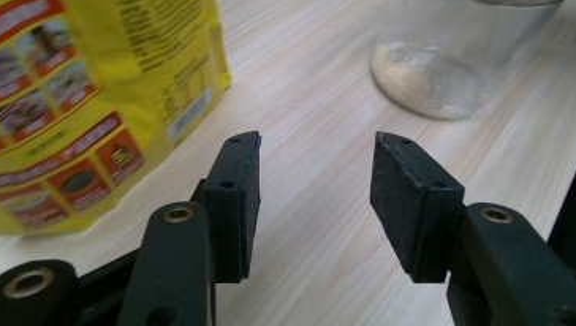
### how far away is the spot at pixel <526, 76> from the camera in this shot
Report lengths in m. Format: JSON
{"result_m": 0.238}

### how far away is the spot at pixel <418, 76> from the camera in this shot
Report lengths in m. Format: JSON
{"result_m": 0.199}

### how far away is the spot at pixel <296, 211> from the camera in this shot
Report lengths in m. Format: JSON
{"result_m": 0.166}

### how far away is the spot at pixel <353, 272> from the camera in this shot
Report lengths in m. Format: JSON
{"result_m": 0.150}

### how far away is the spot at pixel <65, 168> from the camera in this shot
Report lengths in m. Format: JSON
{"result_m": 0.127}

### how far away is the spot at pixel <268, 249> from the camera in this shot
Report lengths in m. Format: JSON
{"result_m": 0.154}

### Tell me the distance from the camera to the spot at pixel <456, 222>. Report lengths in m. Format: JSON
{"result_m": 0.079}

### How far is it from the spot at pixel <65, 168> over to the spot at pixel <526, 76>? Report lengths in m. Format: JSON
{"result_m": 0.281}

